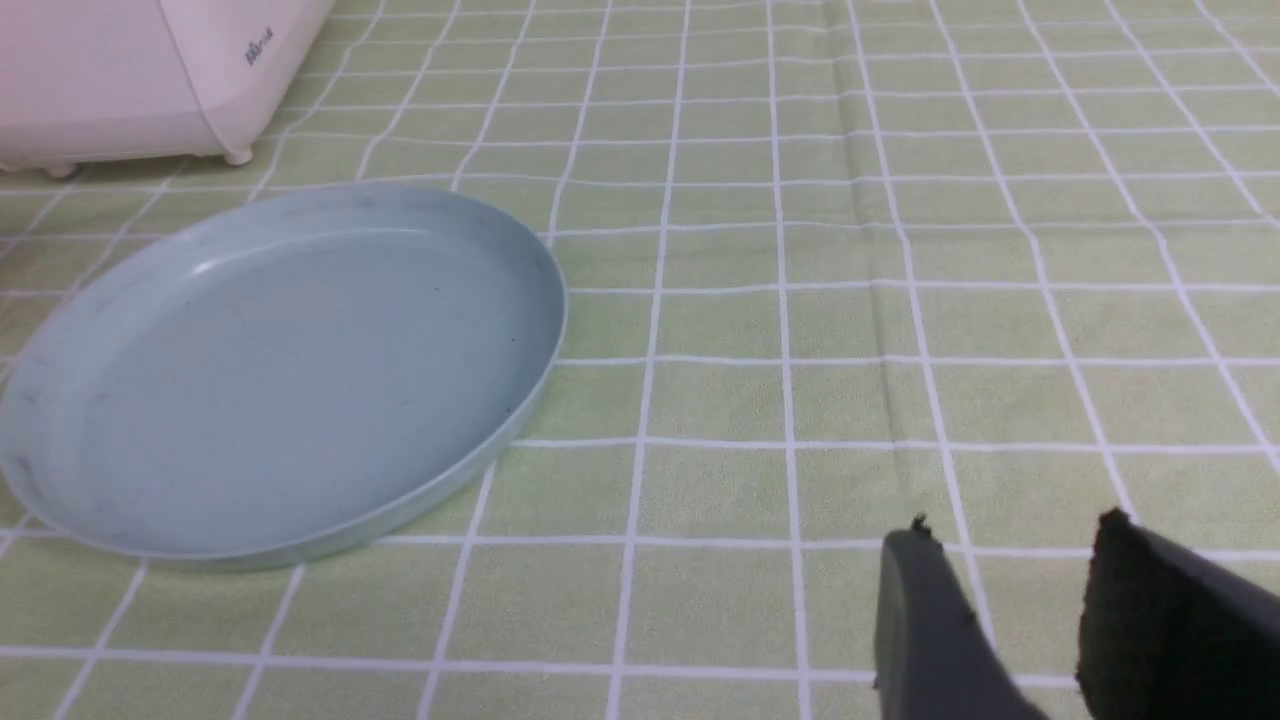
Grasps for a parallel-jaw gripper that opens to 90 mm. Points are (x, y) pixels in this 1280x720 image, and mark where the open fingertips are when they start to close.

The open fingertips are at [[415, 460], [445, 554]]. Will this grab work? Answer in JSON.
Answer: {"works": true}

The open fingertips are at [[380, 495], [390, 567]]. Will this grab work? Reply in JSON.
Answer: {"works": true}

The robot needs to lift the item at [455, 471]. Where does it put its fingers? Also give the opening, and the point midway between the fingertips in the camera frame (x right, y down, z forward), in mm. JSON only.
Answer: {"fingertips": [[363, 503], [384, 567]], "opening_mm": 27, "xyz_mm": [-84, 47, 267]}

